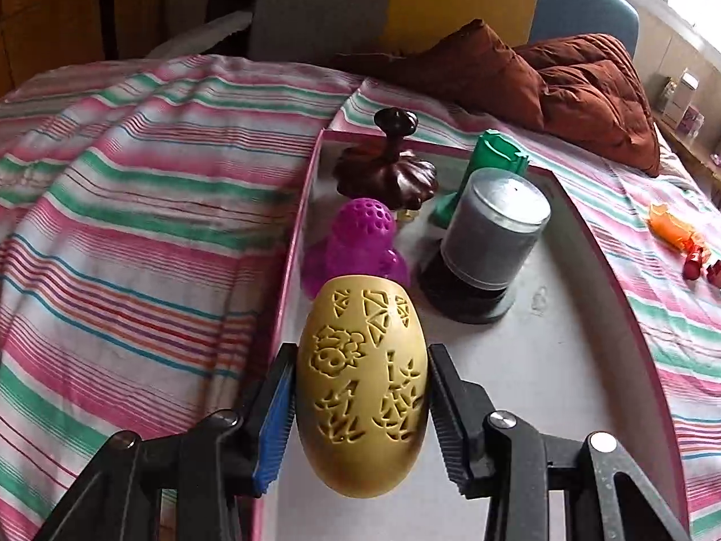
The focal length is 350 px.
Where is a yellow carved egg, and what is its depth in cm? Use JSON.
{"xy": [362, 382], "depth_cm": 9.0}
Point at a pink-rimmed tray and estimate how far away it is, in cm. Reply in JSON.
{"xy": [570, 354], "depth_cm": 16.7}
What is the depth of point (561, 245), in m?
0.226
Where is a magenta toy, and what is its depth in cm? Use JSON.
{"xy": [356, 245], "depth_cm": 15.6}
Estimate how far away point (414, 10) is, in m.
0.737
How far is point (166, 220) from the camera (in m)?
0.199
